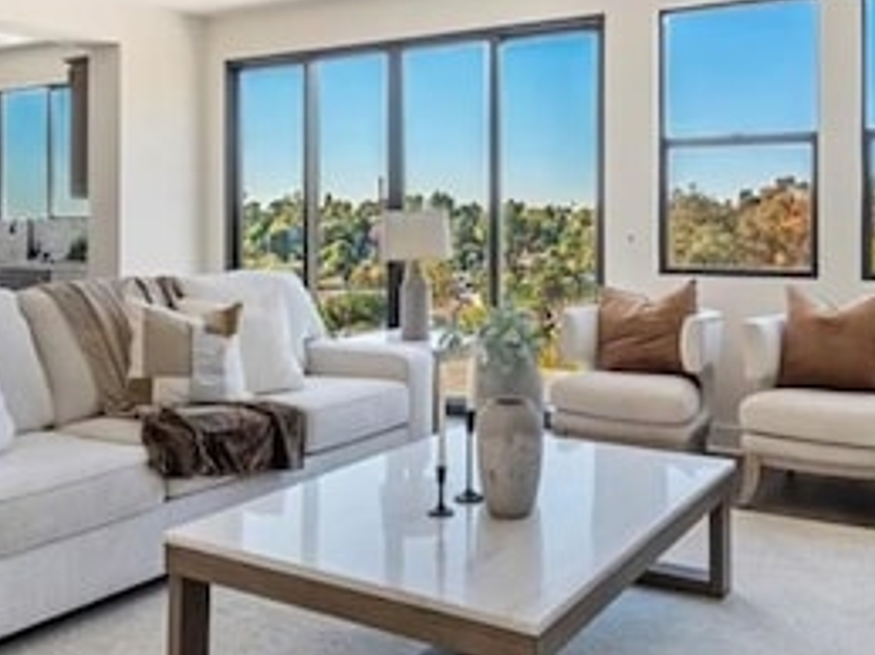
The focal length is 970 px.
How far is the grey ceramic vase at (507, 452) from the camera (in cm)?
261.1
